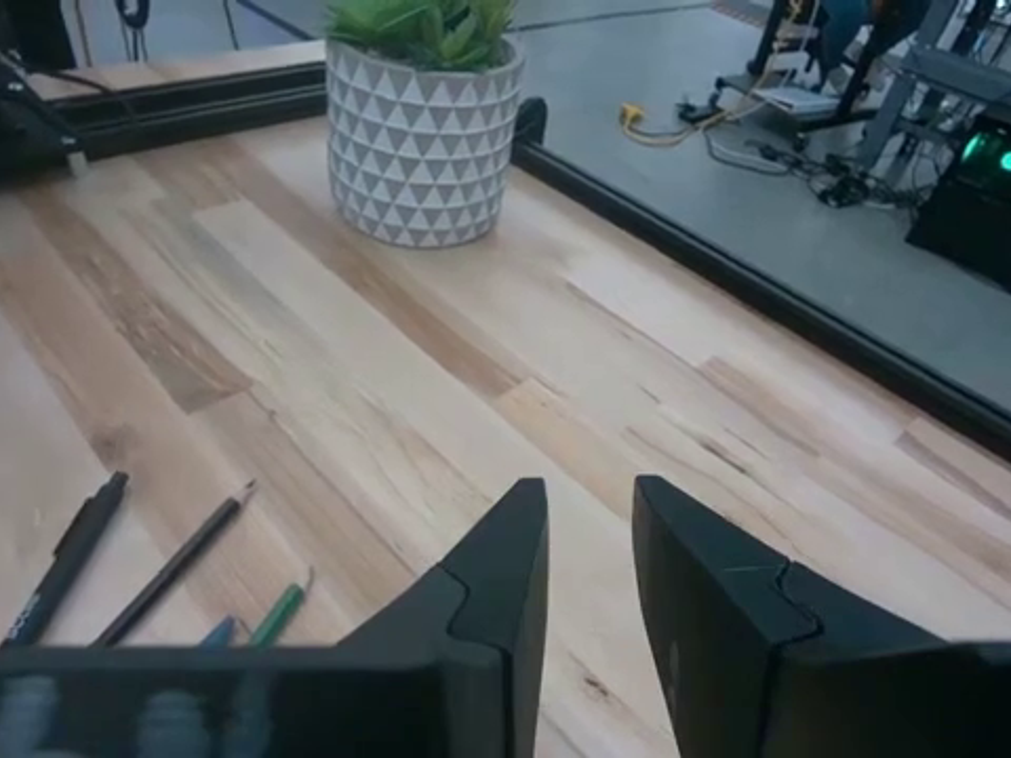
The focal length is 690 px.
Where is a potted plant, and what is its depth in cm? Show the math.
Pixel: (422, 55)
Edges: (331, 124), (512, 124)
Apparent size = 512 − 331 = 181 px
Physical size ≈ 12.2 cm
Distance from the camera = focal length × physical size ÷ apparent size = 690 × 12.2 ÷ 181 = 46.5 cm
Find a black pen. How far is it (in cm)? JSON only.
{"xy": [74, 548], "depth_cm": 28.3}
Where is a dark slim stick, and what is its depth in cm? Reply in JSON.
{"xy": [230, 508], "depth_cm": 31.1}
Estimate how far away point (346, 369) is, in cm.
39.5
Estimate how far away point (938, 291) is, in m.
2.369
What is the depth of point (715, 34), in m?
4.448
